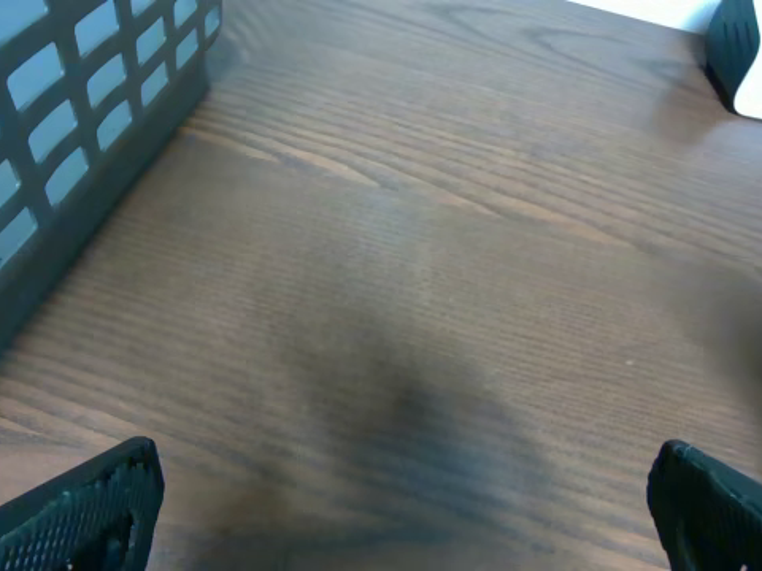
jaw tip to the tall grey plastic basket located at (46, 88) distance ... 173 mm
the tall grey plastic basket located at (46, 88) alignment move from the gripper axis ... left by 119 mm, up by 57 mm
